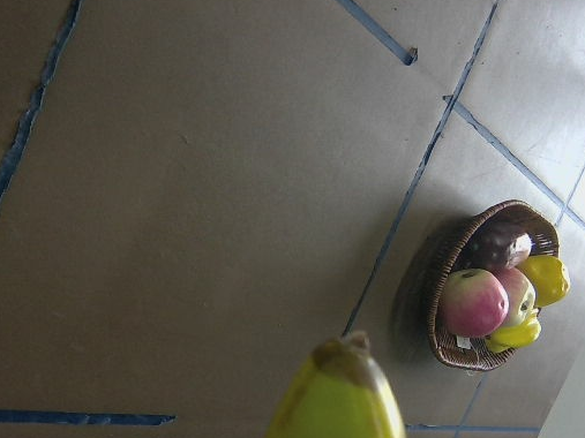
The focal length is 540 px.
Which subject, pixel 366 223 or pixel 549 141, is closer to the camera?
pixel 366 223

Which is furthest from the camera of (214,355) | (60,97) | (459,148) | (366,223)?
(459,148)

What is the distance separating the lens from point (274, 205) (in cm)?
47.1

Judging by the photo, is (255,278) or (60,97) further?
(255,278)

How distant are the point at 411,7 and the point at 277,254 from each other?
10.31 inches

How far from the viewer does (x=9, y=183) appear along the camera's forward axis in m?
0.32

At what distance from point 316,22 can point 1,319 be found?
325mm

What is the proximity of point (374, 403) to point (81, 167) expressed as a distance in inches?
11.13

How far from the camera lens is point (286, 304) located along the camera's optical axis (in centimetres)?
52.1

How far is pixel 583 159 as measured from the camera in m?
0.86

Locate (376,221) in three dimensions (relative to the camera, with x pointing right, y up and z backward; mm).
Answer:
(89, -3, -573)

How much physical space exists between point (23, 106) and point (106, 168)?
66mm

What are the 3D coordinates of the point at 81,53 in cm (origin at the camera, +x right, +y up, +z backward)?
(-13.1, 10.3, -33.0)

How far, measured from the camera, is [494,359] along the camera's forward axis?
2.553ft

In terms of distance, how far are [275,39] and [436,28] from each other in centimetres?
20.3

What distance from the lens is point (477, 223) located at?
2.055 ft

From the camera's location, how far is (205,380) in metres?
0.48

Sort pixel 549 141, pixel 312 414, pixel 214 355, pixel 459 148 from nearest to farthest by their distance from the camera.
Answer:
pixel 312 414, pixel 214 355, pixel 459 148, pixel 549 141

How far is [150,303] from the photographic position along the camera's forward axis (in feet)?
1.37

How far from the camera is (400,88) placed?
53.3cm

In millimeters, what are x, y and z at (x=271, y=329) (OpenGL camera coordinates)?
(-20, -106, -516)

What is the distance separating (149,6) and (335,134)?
0.20m

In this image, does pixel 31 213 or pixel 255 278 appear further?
pixel 255 278
